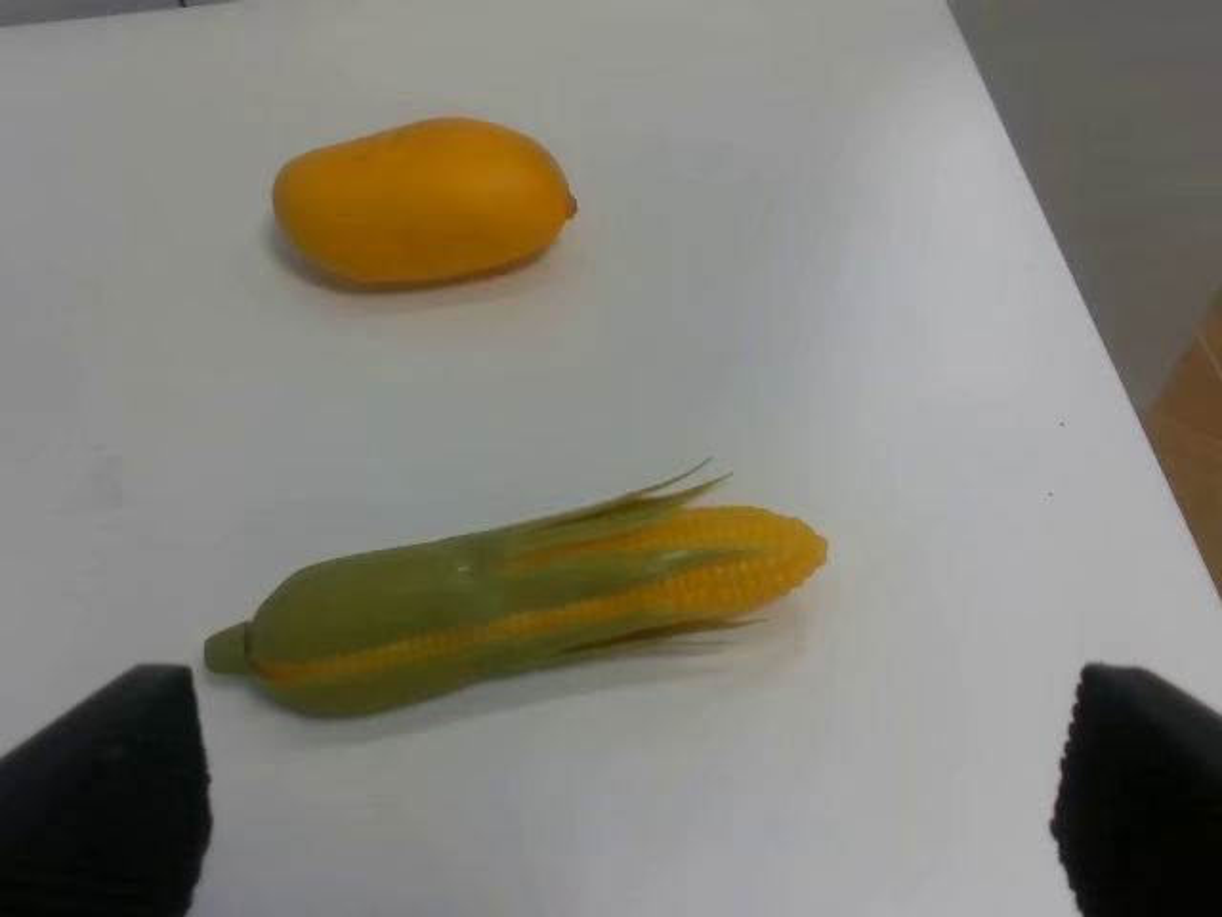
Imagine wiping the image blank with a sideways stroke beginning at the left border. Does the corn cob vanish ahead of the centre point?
Yes
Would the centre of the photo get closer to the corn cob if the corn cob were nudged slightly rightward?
Yes
